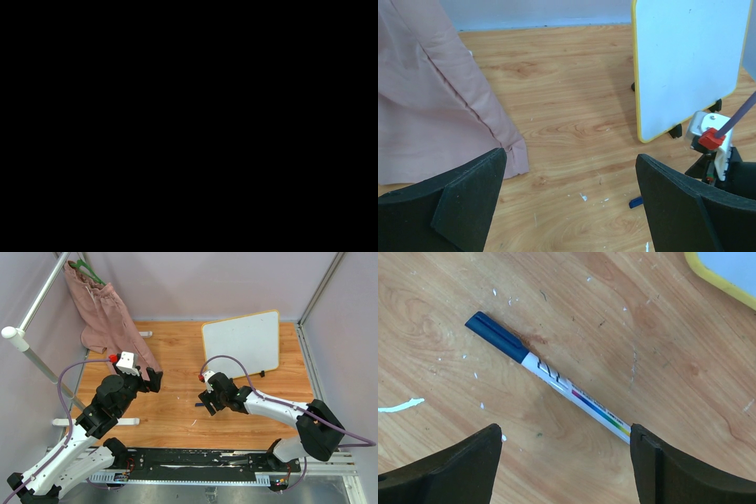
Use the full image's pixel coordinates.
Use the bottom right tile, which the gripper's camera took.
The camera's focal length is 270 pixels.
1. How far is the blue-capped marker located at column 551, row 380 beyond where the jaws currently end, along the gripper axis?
Looks like 0.037 m.
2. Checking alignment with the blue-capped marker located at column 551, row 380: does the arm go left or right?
Easy: left.
